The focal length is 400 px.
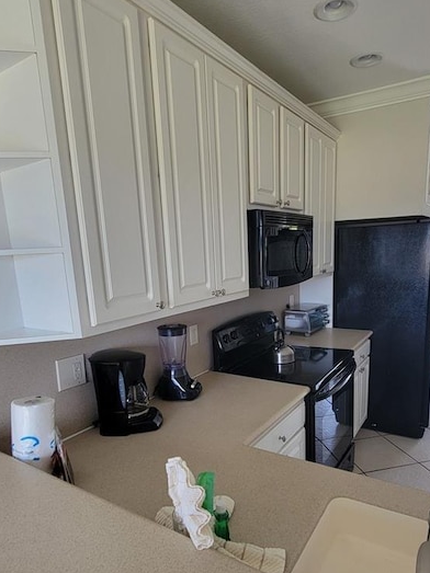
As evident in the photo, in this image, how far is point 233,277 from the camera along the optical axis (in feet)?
6.15

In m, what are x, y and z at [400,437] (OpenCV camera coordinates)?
(1.54, 1.26, 3.11)

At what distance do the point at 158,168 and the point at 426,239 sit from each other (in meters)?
2.24

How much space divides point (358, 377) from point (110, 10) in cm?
248

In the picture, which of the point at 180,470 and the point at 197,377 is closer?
the point at 180,470

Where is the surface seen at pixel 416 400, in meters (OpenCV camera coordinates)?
(1.60, 0.92, 3.01)

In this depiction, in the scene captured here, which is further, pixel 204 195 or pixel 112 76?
pixel 204 195

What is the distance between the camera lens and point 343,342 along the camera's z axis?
2.74 metres

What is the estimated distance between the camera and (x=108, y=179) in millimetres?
1257

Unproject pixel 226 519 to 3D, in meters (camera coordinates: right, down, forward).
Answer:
(0.03, 0.53, 0.84)

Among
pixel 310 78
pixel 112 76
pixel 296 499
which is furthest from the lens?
pixel 310 78

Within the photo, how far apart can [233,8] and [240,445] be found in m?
1.83

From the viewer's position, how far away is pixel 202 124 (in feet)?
5.46

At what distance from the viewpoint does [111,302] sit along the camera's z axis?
125 centimetres

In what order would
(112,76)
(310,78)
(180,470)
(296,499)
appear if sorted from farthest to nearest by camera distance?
1. (310,78)
2. (112,76)
3. (296,499)
4. (180,470)

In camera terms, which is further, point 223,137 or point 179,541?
point 223,137

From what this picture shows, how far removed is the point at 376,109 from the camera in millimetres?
2917

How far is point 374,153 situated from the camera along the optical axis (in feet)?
9.71

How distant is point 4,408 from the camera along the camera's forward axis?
129 centimetres

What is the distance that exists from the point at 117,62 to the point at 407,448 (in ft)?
10.3

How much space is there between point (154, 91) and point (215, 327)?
4.03 ft

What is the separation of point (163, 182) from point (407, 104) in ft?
7.06

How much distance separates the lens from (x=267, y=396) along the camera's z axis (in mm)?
1751
